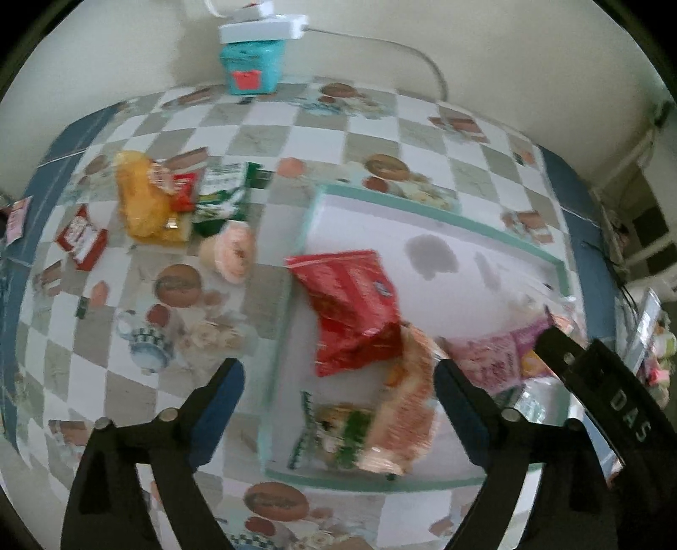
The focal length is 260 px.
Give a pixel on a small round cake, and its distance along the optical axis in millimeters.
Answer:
(231, 254), 181 millimeters

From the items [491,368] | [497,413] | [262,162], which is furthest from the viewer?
[262,162]

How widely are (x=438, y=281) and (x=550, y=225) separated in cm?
23.8

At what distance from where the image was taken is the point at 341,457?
0.15 m

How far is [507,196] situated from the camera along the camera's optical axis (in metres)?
0.27

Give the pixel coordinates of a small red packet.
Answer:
(83,237)

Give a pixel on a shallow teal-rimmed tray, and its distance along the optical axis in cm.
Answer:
[440,216], 21.9 cm

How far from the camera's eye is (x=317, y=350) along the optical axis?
0.17m

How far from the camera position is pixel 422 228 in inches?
9.32

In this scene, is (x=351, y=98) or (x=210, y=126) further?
(x=351, y=98)

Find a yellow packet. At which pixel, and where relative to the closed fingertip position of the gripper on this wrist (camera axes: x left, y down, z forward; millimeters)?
(144, 199), offset (153, -108, 26)

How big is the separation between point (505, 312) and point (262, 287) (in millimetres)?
231

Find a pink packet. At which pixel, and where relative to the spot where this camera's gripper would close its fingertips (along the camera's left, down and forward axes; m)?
(487, 356), offset (-0.111, 0.013, 0.036)

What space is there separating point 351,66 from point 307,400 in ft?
1.48

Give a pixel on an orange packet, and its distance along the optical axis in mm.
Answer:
[406,406], 144 mm

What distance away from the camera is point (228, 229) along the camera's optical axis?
0.18 m

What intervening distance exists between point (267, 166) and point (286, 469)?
281 mm

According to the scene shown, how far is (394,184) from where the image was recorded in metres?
0.25

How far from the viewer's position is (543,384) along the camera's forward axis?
200 millimetres

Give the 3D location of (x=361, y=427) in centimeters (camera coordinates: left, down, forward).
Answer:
(-1.7, 9.2, 15.8)

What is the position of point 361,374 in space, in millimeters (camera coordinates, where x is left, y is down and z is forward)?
(-18, 64, 191)

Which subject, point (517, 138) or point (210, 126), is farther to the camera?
point (517, 138)

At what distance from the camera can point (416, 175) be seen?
262mm
